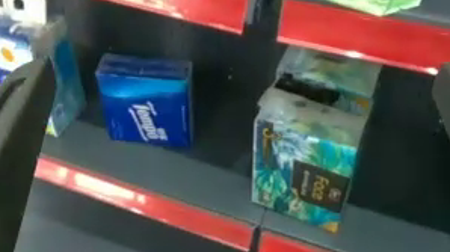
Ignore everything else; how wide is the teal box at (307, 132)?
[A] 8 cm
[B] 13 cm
[B]

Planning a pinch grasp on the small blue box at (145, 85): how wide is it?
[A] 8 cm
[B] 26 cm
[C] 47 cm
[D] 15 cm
[D]

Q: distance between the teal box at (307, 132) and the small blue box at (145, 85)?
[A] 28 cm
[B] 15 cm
[A]

